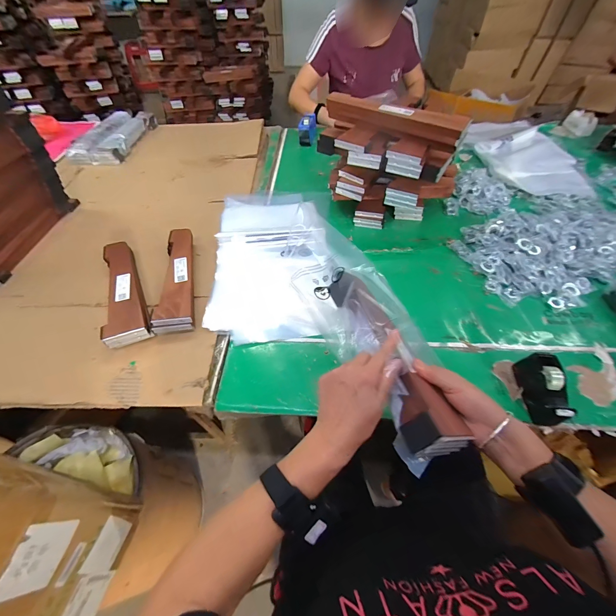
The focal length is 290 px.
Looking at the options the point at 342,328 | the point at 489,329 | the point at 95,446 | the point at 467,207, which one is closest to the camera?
the point at 342,328

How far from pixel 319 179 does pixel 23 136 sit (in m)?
0.77

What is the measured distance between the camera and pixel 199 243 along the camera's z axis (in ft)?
2.56

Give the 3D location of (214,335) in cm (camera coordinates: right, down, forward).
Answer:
(-19.8, 5.9, 61.3)

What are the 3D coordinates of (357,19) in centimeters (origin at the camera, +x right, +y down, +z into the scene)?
(17.3, -101.4, 101.6)

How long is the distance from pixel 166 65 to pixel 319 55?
115.0 centimetres

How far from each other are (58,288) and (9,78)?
1.77 m

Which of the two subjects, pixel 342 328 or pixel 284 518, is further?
pixel 342 328

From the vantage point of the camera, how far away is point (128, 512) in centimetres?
52.9

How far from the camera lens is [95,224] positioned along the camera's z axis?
803 mm

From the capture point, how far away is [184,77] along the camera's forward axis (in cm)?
171.6

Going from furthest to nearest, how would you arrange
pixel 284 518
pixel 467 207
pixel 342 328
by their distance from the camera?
pixel 467 207 > pixel 342 328 > pixel 284 518

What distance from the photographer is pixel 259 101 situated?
6.124 feet

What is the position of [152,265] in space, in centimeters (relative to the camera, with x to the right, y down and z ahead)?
(-39.1, -10.7, 72.9)

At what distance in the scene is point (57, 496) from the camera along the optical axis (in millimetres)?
387

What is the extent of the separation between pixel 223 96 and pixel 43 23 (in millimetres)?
1124

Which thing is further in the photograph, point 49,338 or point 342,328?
point 49,338

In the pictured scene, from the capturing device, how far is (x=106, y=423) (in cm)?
94.6

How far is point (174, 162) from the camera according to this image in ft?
3.30

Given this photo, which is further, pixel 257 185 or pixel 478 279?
pixel 257 185

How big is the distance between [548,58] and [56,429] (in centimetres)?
296.7

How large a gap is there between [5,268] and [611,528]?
1157 millimetres

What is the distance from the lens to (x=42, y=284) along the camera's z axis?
694 mm
